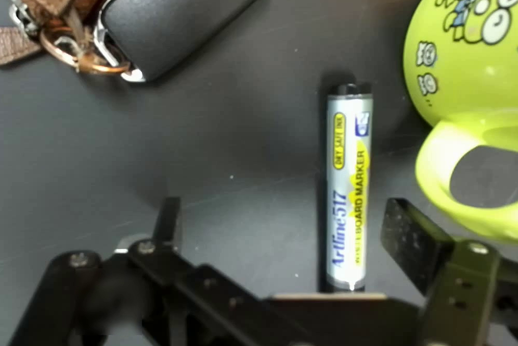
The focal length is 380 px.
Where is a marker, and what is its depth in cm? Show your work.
Pixel: (349, 186)
Opposite edges: (326, 187), (368, 187)
Span in pixels = 368 - 326 = 42 px
True span: about 1.8 cm
Depth = focal length * true span / span in pixels = 380 * 1.8 / 42 = 16.3 cm
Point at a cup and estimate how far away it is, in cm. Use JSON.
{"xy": [482, 91], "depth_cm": 13.3}
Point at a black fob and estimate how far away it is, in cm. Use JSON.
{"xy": [183, 22], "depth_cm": 15.1}
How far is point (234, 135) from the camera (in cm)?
17.4
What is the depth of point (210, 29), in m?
0.15
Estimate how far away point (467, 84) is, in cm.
13.9
